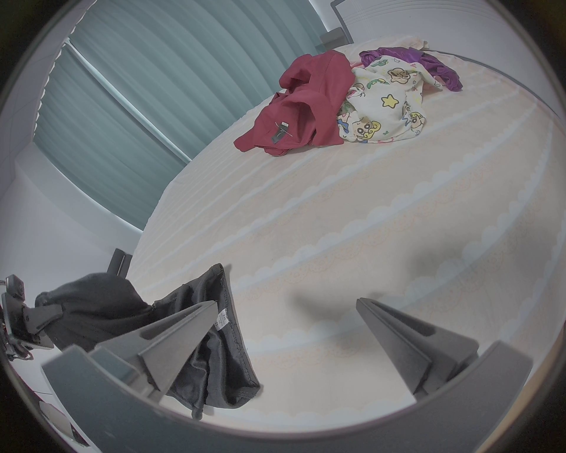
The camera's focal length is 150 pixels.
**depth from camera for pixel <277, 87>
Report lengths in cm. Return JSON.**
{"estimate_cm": 107.6}

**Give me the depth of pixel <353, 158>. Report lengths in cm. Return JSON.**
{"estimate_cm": 19.0}

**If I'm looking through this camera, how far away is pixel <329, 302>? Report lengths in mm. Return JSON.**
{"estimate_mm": 124}

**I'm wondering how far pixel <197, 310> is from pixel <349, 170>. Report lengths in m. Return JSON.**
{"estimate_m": 0.212}

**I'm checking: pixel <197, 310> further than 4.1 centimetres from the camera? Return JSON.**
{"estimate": true}

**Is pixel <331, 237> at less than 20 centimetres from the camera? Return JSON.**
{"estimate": true}

